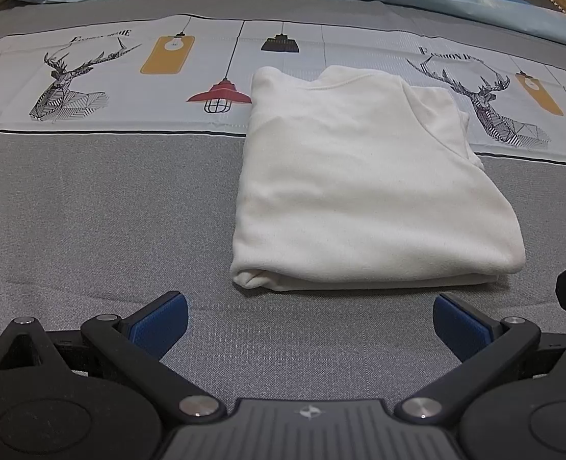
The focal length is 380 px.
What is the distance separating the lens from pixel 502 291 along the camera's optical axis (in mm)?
302

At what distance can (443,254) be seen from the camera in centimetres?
28.1

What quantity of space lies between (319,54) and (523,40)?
55.1 cm

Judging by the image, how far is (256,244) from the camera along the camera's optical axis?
294 millimetres

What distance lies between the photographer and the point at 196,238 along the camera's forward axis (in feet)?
1.073

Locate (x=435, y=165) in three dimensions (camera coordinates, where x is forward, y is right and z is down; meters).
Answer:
(0.333, 0.142, -0.060)

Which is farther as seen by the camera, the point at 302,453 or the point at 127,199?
the point at 127,199

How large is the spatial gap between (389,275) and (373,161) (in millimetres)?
111

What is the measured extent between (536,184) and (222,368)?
1.328ft

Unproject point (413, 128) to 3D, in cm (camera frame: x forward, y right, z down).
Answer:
(36.3, 13.3, -10.3)

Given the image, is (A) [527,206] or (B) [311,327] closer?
(B) [311,327]

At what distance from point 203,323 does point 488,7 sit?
3.083ft

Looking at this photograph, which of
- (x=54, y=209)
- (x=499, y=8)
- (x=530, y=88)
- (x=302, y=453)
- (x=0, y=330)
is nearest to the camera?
(x=302, y=453)

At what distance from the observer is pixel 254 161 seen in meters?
0.333

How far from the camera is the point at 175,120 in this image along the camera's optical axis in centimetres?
42.0

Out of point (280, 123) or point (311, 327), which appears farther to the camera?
point (280, 123)

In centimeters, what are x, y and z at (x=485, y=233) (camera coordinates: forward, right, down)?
(29.0, 17.1, 0.5)

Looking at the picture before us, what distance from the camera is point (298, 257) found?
0.286 m

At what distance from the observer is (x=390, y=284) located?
0.961 feet

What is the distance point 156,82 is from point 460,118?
39.1 centimetres

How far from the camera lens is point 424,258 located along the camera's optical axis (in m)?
0.281

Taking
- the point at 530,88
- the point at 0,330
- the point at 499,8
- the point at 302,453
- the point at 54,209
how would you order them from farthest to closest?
1. the point at 499,8
2. the point at 530,88
3. the point at 54,209
4. the point at 0,330
5. the point at 302,453

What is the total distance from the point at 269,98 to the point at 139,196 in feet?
0.537
